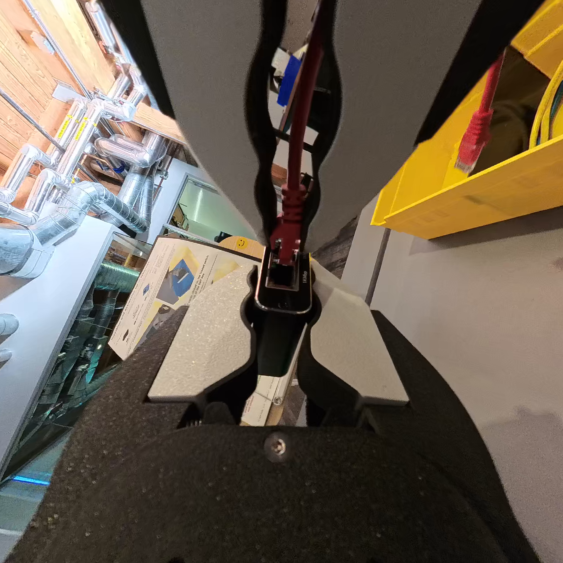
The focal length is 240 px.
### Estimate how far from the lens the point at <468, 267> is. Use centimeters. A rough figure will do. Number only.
31

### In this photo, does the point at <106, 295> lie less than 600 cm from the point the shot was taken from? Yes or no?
Yes

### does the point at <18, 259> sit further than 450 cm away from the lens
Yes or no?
No

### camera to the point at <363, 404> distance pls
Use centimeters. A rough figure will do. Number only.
6

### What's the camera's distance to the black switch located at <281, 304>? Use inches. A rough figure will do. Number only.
4

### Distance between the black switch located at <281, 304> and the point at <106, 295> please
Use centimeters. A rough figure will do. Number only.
483

